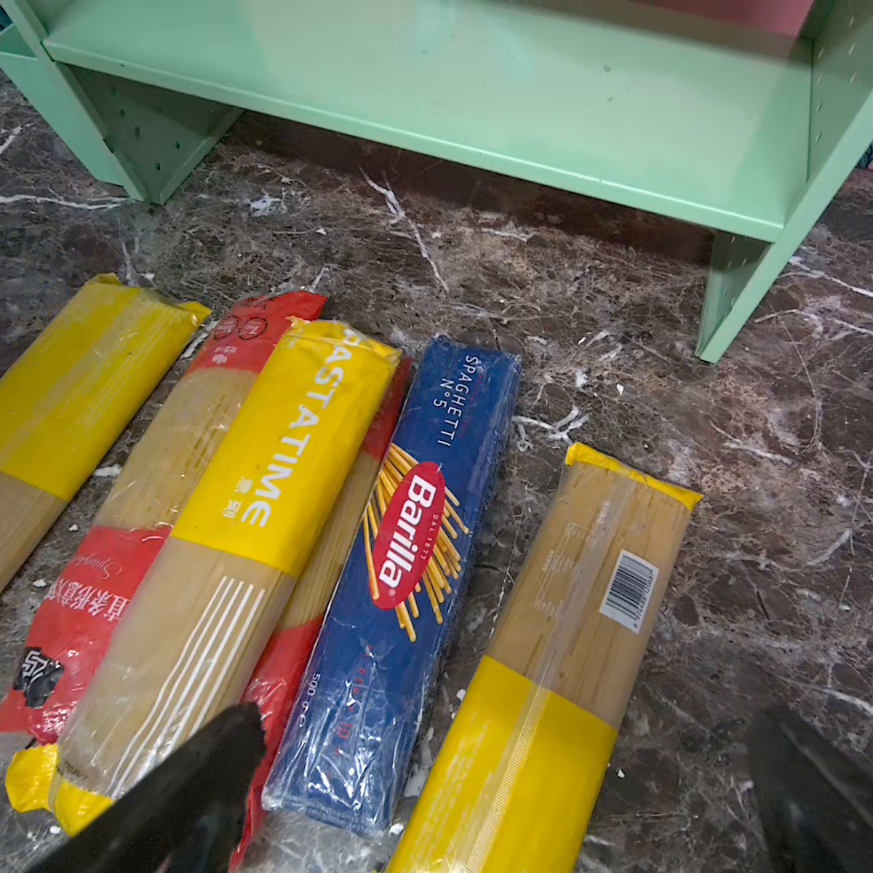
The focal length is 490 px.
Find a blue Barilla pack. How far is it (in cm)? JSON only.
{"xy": [395, 607], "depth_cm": 25.8}
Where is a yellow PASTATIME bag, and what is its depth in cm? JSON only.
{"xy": [201, 616], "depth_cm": 23.2}
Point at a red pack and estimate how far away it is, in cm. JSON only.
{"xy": [84, 604], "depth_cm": 25.5}
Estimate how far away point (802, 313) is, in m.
0.411
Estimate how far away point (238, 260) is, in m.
0.414
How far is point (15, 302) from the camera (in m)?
0.387
